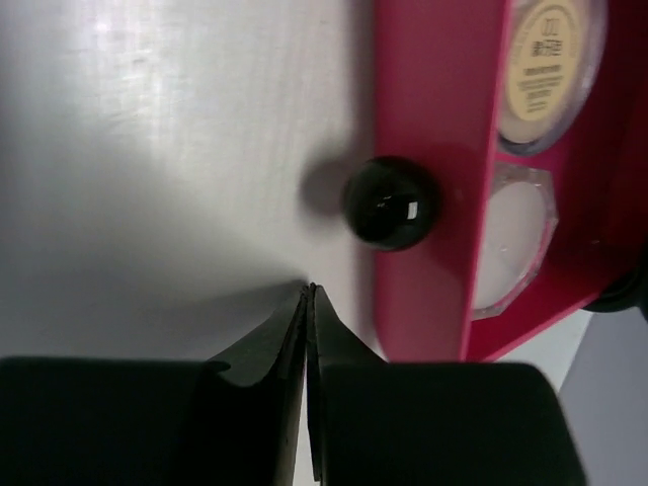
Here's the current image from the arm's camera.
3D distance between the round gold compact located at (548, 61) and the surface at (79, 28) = 5.2 inches
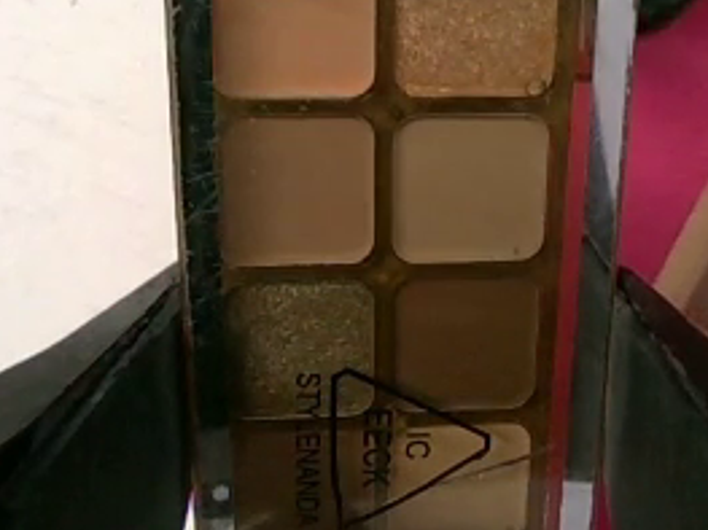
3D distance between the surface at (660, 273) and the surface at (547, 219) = 4.0 inches
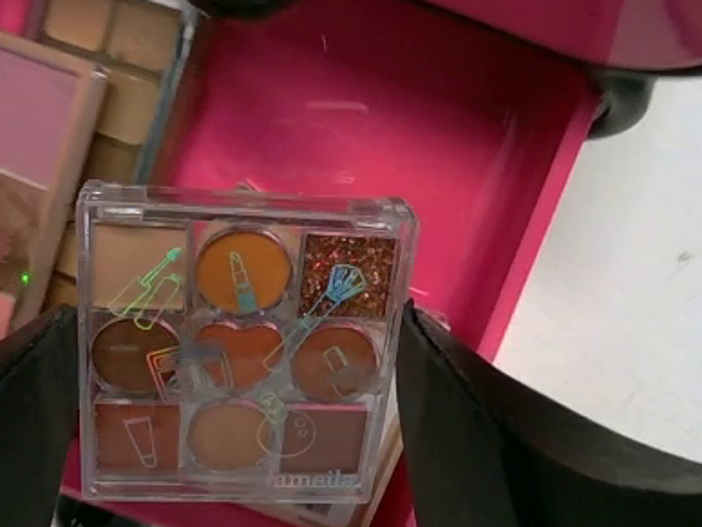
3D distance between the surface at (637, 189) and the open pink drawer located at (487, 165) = 4.3 inches
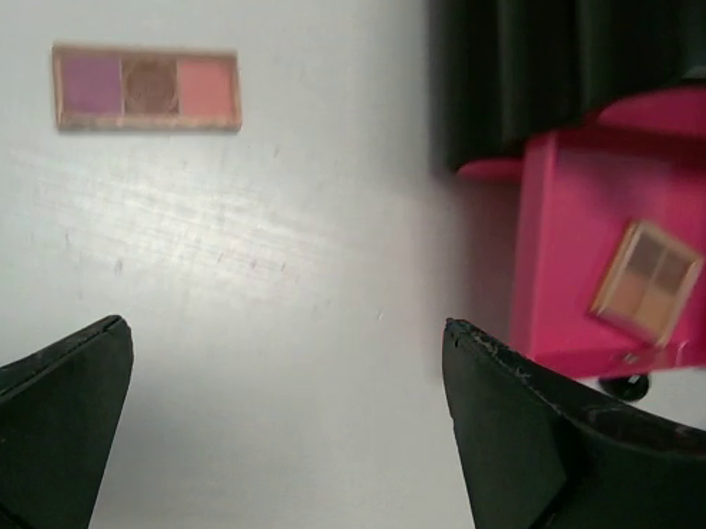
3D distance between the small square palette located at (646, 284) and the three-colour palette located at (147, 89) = 13.3 inches
